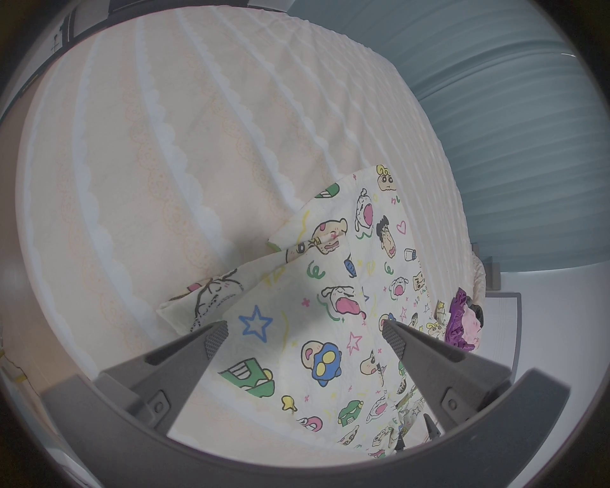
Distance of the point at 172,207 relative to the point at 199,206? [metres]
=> about 0.020 metres
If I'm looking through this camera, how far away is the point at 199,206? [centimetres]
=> about 11.1 centimetres
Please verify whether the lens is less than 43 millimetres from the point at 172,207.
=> nope
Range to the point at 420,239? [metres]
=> about 0.310 metres
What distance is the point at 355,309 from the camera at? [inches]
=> about 6.7 inches
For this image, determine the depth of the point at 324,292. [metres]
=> about 0.150 metres
